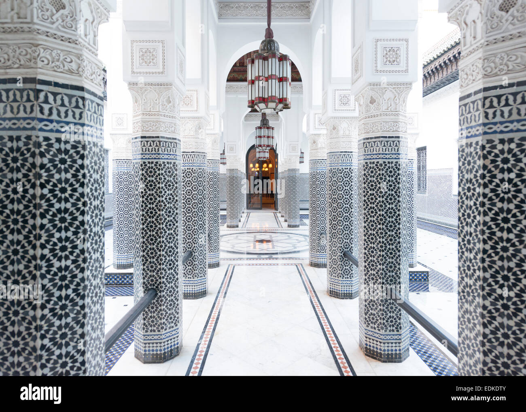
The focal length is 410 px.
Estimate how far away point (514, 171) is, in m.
2.178
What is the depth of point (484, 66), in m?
2.247
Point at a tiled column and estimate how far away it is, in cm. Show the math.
Location: (158, 219)
Opposite edges: (153, 82), (160, 362)
Size in the image = √((160 - 153)² + (362 - 82)²) = 280 px
True size ≈ 271.9 cm
Depth = focal length × true size / size in the image = 410 × 271.9 / 280 = 398.1 cm
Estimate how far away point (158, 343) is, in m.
3.920
